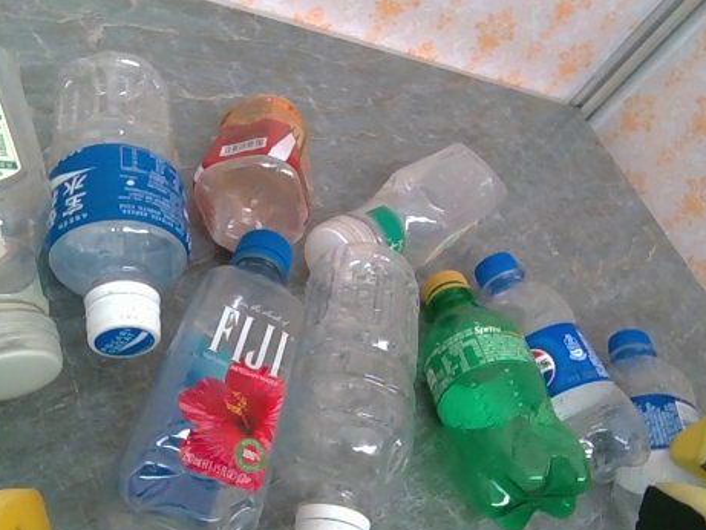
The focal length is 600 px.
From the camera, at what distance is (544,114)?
2.340ft

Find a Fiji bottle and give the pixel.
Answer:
(224, 409)

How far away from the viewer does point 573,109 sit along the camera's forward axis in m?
0.77

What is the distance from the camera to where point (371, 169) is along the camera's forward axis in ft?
1.55

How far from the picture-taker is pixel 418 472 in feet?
1.06

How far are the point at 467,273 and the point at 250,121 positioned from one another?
0.20m

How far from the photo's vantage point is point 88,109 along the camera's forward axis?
28.9 centimetres

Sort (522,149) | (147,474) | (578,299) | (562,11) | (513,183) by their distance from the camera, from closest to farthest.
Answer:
(147,474) < (578,299) < (513,183) < (522,149) < (562,11)

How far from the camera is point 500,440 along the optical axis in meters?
0.30

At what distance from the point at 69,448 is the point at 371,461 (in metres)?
0.13

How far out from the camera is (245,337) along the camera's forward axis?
254mm

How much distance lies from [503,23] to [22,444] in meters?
0.64

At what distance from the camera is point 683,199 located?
72.8 centimetres

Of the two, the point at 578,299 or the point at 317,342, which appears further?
the point at 578,299

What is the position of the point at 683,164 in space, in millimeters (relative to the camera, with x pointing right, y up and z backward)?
(392, 118, -731)

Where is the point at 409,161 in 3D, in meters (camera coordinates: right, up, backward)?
(0.047, 0.085, -0.506)

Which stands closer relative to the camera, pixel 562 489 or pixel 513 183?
pixel 562 489

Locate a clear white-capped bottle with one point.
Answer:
(351, 386)

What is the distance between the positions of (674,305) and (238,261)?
1.525ft
